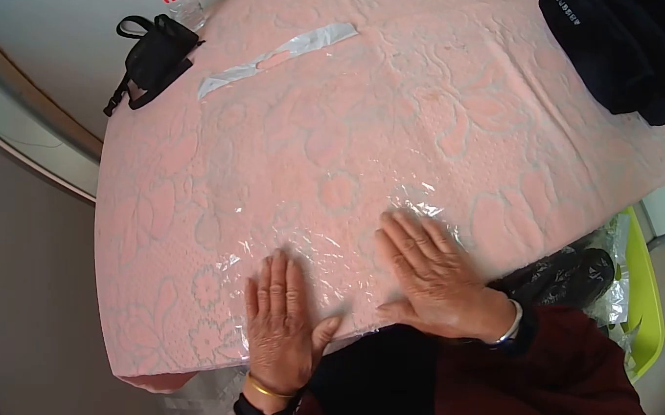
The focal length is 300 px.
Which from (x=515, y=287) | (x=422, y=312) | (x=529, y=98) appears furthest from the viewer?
(x=515, y=287)

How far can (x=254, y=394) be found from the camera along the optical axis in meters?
0.28

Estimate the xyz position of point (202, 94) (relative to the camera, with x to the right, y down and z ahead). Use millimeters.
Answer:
(-239, -199, 477)

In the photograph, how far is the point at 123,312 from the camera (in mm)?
378

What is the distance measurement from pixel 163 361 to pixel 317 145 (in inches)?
15.18

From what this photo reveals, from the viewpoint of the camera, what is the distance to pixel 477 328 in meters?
0.27

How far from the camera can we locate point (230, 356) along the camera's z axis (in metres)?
0.33

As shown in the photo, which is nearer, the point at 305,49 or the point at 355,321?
the point at 355,321

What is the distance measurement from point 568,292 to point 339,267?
0.49 metres

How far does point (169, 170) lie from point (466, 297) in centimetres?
46.4

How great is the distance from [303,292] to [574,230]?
36.1 cm

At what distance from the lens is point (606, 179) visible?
1.017 ft

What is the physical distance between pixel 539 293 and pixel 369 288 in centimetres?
36.6

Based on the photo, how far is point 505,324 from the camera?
0.845ft

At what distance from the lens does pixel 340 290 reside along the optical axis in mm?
339

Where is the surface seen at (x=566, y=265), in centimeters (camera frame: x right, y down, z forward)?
(47.0, 12.2, 46.6)

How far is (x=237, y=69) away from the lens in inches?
19.12

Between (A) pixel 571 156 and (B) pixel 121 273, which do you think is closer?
(A) pixel 571 156

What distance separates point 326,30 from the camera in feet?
1.53

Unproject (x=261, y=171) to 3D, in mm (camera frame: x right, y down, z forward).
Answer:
(-98, -49, 404)

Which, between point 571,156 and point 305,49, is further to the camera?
point 305,49

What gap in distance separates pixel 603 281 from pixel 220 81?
87.9 centimetres

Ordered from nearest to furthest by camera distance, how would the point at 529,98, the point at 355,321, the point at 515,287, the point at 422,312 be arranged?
the point at 422,312 < the point at 355,321 < the point at 529,98 < the point at 515,287
